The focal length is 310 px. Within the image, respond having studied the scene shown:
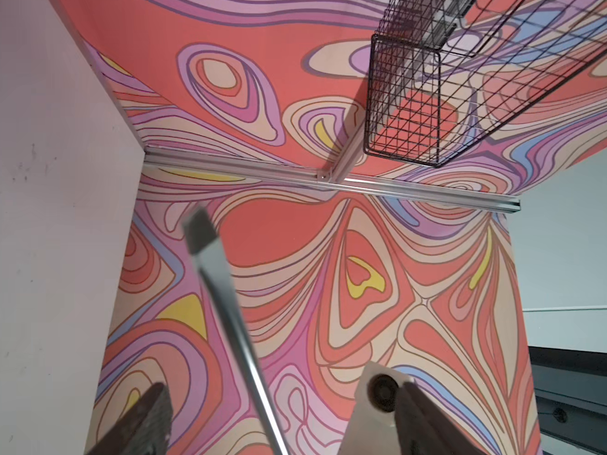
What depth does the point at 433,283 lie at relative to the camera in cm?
76.7

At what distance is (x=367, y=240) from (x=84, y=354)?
2.005 ft

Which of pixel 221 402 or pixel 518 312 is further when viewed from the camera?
pixel 518 312

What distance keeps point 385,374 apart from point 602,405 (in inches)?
110.89

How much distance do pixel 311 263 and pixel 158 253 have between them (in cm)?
34.7

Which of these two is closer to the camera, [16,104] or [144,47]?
[16,104]

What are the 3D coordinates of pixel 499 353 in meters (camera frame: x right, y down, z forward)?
(0.451, 0.274, 0.748)

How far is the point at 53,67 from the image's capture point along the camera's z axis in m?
0.34

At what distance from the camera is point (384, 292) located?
0.74 meters

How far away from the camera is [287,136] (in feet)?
2.12

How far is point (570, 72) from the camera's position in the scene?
0.48 meters

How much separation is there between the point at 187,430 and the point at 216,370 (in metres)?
0.11

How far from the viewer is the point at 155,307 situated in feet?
2.10

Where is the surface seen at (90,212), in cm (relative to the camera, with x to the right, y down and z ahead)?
(-33.1, -2.2, 45.4)

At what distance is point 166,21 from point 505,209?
86.6cm

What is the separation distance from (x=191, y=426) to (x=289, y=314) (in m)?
0.28

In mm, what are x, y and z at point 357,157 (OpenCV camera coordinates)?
(107, -133, 632)

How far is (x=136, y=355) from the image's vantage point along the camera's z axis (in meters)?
0.61

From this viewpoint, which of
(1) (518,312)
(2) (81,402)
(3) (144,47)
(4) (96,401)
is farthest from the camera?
(1) (518,312)

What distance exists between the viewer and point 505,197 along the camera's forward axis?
852mm

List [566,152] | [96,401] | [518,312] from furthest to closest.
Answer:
[518,312] → [566,152] → [96,401]

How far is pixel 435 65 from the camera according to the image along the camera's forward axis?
40.2 cm
